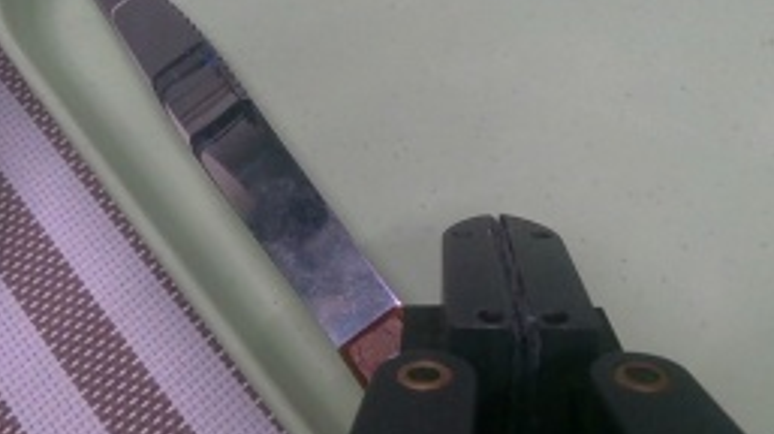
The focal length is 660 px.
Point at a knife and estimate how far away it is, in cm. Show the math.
Position in the image: (251, 167)
Endpoints: (211, 179), (274, 133)
Apparent span = √((274 - 211)² + (179 - 133)²) = 78 px
Physical span ≈ 1.3 cm
Depth = focal length · physical span / apparent span = 660 · 1.3 / 78 = 11.0 cm
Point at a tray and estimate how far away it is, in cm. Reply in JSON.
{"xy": [721, 70], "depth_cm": 13.0}
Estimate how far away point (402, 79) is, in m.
0.132
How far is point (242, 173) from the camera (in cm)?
10.7
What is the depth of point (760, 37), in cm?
13.2
